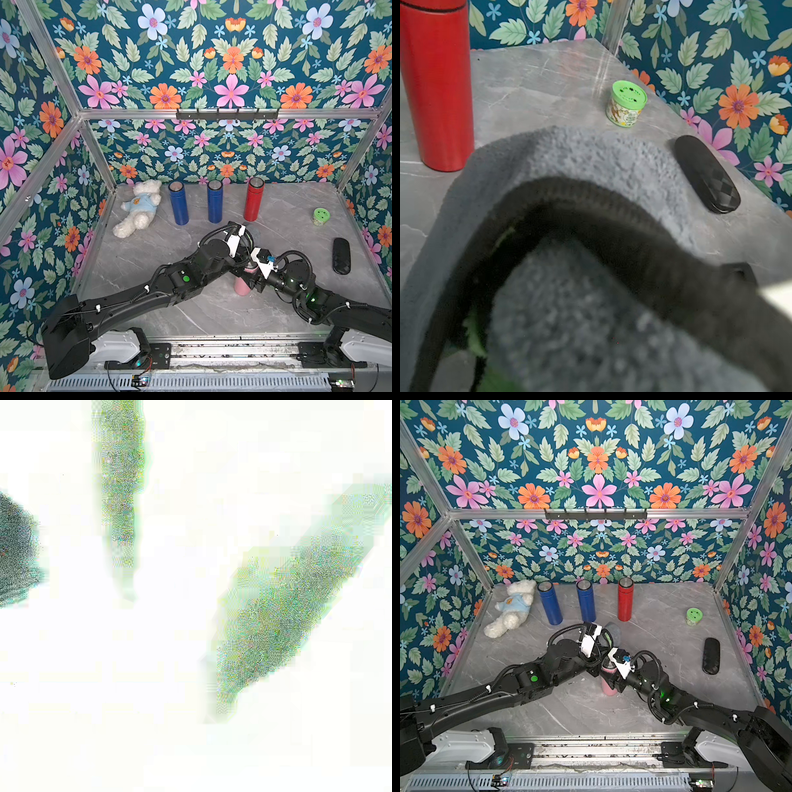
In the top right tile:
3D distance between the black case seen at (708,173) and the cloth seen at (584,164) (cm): 45
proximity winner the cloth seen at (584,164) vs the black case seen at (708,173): cloth
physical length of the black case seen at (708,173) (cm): 16
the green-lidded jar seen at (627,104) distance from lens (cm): 50
